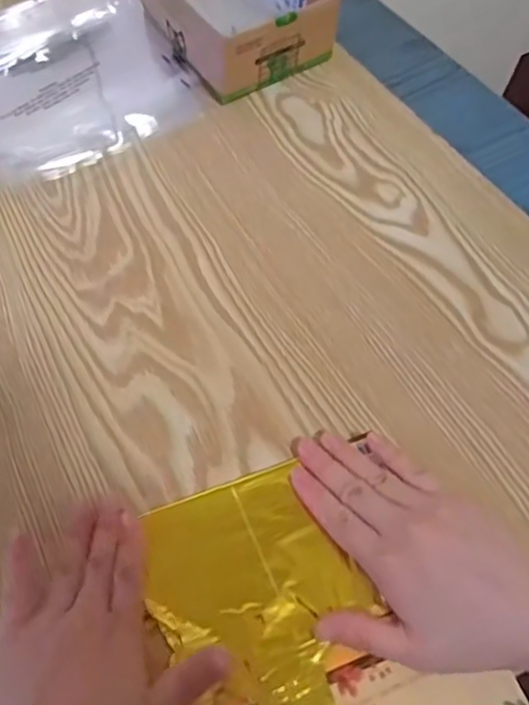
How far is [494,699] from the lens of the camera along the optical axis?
1.171 ft

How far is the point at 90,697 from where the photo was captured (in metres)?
0.30

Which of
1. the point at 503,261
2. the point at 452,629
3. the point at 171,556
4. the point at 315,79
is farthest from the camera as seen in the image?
the point at 315,79

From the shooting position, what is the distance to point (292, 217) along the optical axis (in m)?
0.50

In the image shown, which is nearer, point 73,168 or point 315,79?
point 73,168

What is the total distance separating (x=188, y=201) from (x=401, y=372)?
0.707 ft

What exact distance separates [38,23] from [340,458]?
1.767 feet

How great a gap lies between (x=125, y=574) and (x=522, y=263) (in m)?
0.36

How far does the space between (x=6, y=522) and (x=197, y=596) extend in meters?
0.13

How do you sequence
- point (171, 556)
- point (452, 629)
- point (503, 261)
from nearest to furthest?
point (452, 629) → point (171, 556) → point (503, 261)

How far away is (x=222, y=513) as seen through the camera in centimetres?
38.7

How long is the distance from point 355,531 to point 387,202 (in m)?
0.27

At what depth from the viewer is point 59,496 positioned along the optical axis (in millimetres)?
387

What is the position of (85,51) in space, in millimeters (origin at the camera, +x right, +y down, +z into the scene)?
(-182, -308, 579)

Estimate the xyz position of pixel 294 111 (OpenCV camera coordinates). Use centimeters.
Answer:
(2.7, -22.4, 55.4)

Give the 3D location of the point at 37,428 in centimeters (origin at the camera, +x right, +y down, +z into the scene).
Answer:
(-15.4, 5.0, 40.9)

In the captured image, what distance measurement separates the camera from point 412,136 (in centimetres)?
54.4

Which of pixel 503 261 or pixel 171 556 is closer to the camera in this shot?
pixel 171 556

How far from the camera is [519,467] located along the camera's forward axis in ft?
1.37

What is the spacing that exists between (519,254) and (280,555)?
28.8 centimetres

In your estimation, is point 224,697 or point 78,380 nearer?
point 224,697

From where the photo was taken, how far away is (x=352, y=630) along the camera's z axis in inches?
13.93

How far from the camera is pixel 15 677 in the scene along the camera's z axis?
297mm
